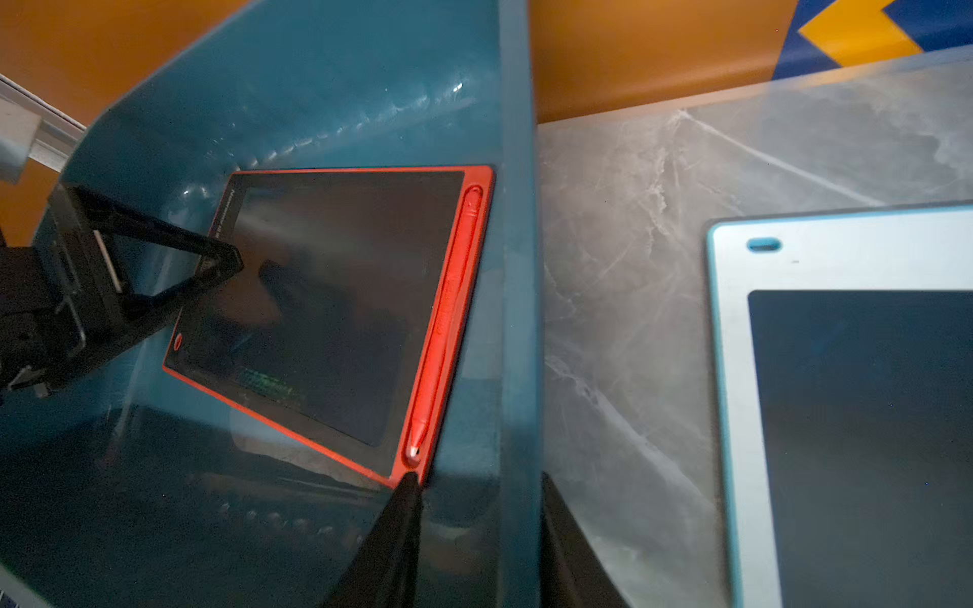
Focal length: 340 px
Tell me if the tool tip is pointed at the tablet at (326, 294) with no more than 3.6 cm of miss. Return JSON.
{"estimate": false}

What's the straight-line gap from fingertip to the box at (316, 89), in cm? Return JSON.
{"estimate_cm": 21.1}

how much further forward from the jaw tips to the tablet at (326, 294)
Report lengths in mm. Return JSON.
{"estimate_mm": 101}

